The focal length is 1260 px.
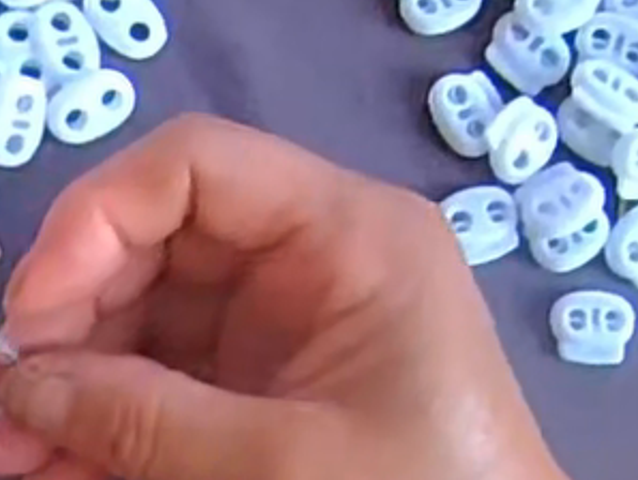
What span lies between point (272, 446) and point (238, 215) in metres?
0.041

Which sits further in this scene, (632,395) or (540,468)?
(632,395)

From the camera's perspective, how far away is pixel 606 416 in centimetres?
33.6

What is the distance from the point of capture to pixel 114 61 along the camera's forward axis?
0.327 m

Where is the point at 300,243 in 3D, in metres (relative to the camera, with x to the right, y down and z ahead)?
(-0.003, 0.001, 0.226)

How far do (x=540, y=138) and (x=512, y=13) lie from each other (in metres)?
0.035

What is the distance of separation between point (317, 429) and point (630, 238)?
148mm

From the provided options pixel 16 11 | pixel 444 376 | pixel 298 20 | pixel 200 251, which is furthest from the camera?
pixel 298 20

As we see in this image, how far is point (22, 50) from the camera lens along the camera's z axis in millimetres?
321

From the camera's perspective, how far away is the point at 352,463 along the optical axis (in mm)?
217

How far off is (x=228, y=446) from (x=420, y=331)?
1.56 inches

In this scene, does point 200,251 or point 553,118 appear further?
point 553,118

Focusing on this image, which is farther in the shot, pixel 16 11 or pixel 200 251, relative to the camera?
pixel 16 11

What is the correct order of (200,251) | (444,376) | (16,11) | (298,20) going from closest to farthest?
(444,376)
(200,251)
(16,11)
(298,20)

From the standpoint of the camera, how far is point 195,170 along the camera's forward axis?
8.90 inches

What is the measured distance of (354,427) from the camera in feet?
0.720

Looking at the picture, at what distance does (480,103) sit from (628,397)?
0.089 meters

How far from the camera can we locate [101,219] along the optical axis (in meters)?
0.226

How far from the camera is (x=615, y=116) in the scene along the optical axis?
0.338 m

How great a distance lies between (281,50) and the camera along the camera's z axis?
14.07 inches

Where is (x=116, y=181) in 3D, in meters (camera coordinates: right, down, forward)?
(-0.036, -0.010, 0.225)

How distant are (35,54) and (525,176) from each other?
129mm

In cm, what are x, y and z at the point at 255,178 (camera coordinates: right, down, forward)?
(-1.1, -1.1, 22.6)
